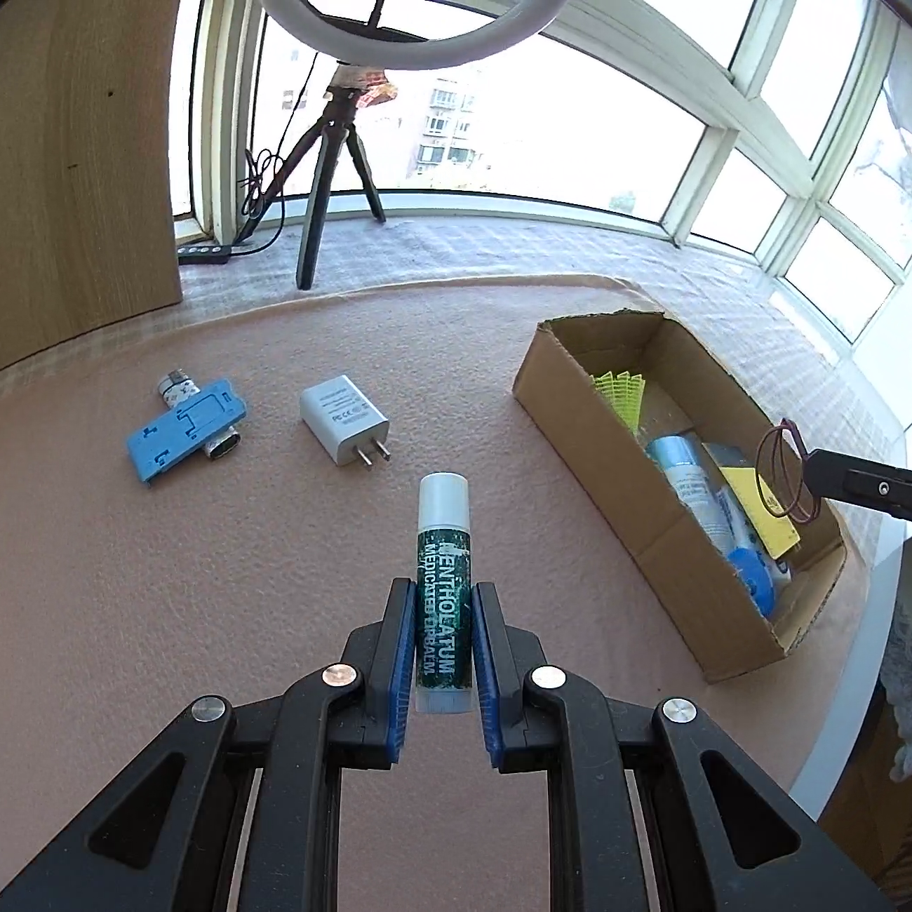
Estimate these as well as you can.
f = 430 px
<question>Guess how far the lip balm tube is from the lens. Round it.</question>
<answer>5 inches</answer>
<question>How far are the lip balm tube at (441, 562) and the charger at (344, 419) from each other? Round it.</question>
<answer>6 inches</answer>
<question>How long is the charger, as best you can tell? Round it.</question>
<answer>2 inches</answer>
